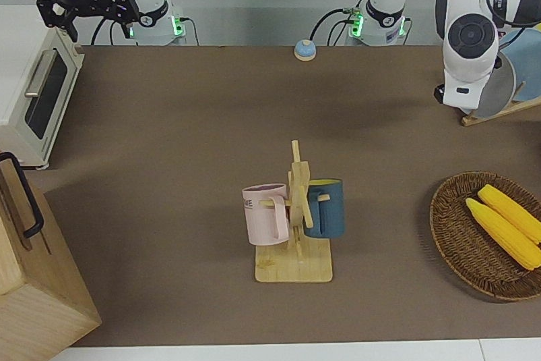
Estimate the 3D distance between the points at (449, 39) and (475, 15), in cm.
5.2
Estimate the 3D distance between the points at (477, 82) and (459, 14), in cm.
16.3
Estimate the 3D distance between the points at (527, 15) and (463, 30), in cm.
11.6
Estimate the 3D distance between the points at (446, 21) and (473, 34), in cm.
7.3
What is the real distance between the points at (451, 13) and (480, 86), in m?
0.166
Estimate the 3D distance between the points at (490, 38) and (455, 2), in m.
0.093
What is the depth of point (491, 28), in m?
0.655
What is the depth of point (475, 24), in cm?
66.2
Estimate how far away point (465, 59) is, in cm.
67.9
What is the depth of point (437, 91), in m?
0.910
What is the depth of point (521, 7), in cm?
67.8
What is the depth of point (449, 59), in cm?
71.1
